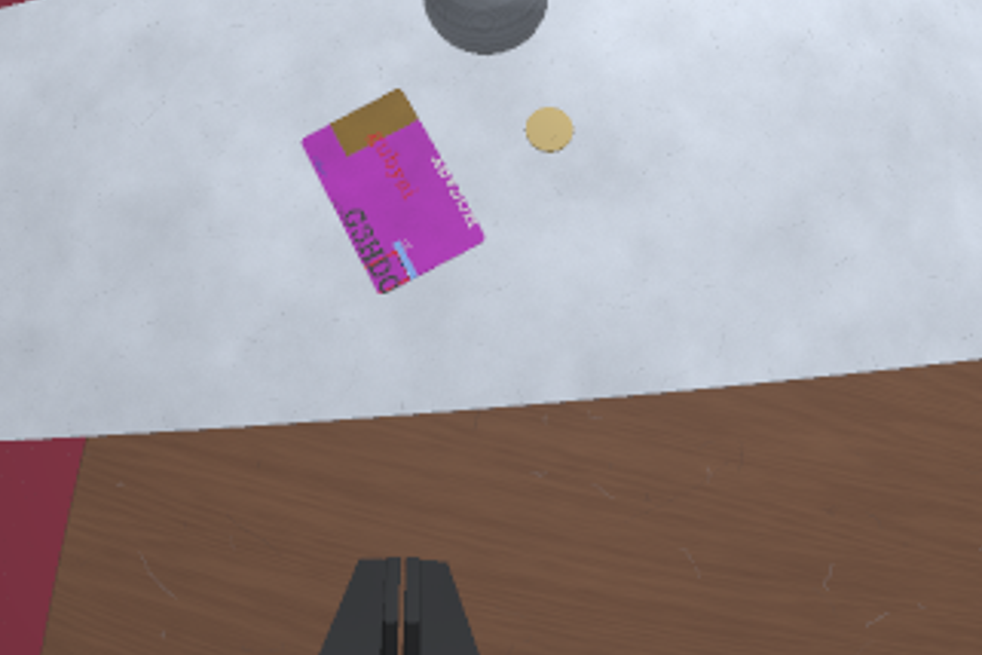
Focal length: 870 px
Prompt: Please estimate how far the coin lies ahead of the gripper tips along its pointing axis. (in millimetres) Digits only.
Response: 277

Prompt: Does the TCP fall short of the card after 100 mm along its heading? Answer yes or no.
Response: Yes.

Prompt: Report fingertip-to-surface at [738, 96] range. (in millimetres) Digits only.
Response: 325

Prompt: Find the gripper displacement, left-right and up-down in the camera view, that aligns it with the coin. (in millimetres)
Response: 62 right; 54 up

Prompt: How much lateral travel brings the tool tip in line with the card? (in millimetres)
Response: 9 left

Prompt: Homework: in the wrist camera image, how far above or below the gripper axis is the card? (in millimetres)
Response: 25 up

